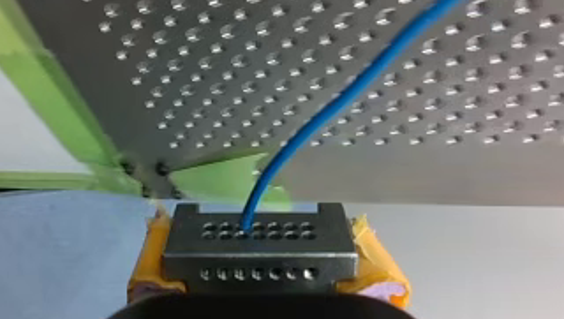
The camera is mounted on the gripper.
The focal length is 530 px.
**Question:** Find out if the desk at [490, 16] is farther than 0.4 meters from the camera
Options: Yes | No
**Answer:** No

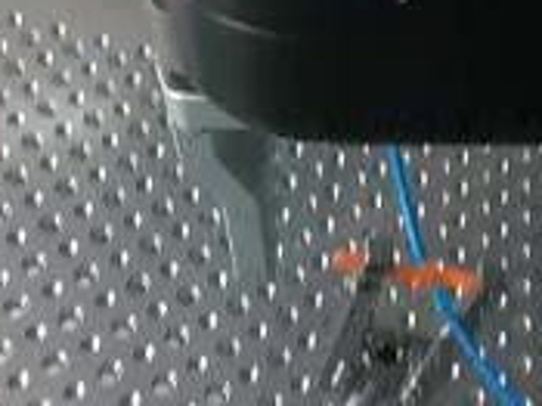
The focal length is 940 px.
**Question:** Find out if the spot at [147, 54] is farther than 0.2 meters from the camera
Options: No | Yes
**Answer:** Yes

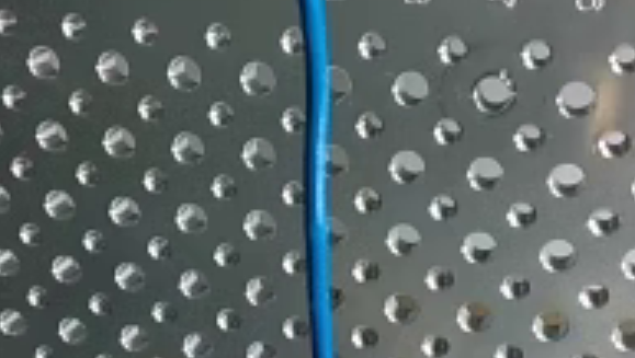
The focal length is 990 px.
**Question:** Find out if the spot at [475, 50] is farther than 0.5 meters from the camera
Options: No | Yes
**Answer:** No

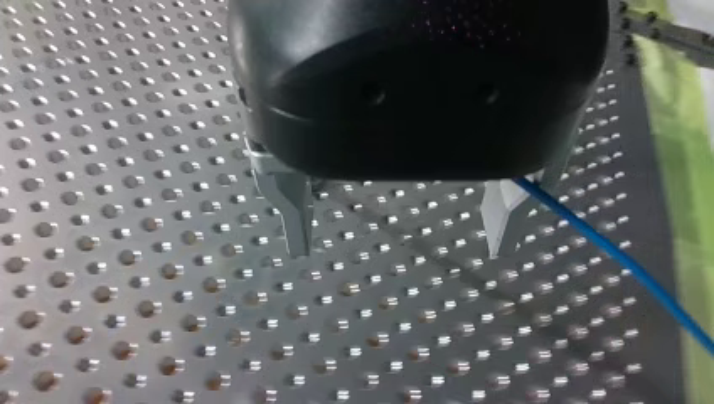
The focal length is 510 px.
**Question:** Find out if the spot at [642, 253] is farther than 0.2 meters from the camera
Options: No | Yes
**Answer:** Yes

